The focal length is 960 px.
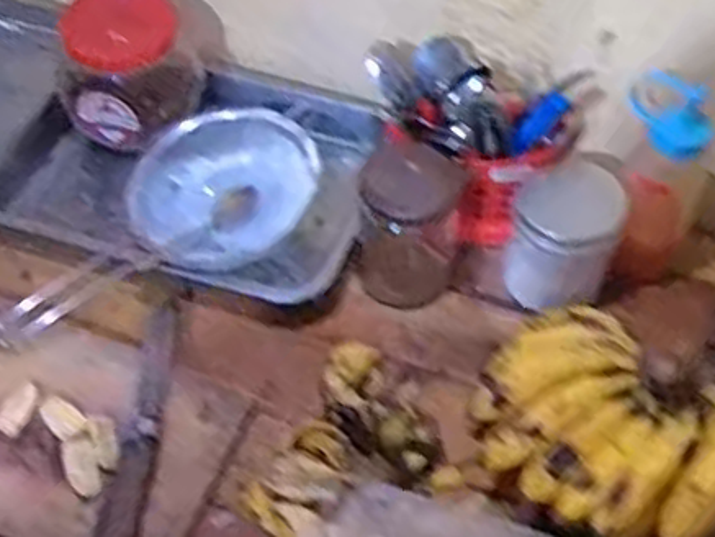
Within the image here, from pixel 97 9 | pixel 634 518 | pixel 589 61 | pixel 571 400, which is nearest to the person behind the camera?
pixel 634 518

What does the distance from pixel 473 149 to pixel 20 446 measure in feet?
1.418

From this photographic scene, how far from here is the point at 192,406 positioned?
767 mm

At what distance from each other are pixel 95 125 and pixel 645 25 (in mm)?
498

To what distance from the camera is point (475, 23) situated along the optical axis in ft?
2.727

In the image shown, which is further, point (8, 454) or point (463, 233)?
point (463, 233)

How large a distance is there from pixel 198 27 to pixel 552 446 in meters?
0.514

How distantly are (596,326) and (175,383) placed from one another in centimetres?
33.7

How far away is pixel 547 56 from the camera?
811 mm

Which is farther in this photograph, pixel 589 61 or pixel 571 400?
pixel 589 61

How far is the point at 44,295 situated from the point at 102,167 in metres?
0.190

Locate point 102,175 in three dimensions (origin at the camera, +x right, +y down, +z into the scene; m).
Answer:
(-0.252, -0.091, 0.942)

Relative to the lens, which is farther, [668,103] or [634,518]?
[668,103]

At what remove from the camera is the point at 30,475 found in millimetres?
734

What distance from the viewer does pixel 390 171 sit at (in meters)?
0.783

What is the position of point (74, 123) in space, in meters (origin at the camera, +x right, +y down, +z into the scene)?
(-0.275, -0.141, 0.928)

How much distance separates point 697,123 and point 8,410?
0.580 meters

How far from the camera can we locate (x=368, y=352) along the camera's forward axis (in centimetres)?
79.4

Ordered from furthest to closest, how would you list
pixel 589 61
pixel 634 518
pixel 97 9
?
1. pixel 97 9
2. pixel 589 61
3. pixel 634 518

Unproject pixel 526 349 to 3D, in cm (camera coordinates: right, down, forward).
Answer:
(13.3, 6.4, 75.9)

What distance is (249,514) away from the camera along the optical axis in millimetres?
726

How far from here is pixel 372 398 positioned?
741 mm

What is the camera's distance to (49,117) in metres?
0.940
